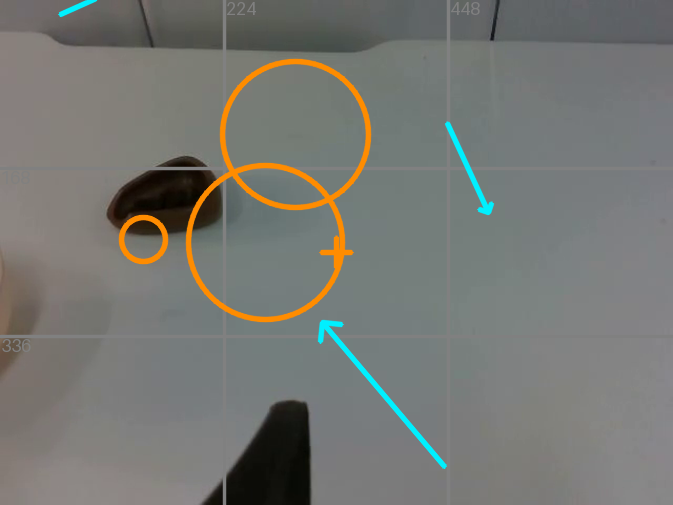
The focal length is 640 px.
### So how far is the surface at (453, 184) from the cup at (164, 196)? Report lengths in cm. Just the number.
25.1

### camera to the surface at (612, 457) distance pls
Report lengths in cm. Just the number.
40.0

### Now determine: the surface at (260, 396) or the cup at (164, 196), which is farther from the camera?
cup at (164, 196)

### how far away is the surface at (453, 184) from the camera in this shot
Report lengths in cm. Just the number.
57.2

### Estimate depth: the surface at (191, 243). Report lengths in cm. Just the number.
53.5

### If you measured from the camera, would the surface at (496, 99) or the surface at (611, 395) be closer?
surface at (611, 395)

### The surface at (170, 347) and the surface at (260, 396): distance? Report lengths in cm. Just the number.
8.0

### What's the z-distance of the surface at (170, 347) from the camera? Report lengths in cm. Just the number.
46.6

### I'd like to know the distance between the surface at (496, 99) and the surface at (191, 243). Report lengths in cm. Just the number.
34.3

